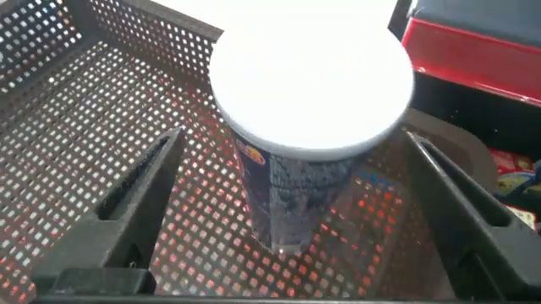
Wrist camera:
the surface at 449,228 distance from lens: 9 cm
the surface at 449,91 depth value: 25 cm
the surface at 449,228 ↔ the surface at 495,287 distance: 2 cm
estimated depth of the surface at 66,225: 26 cm
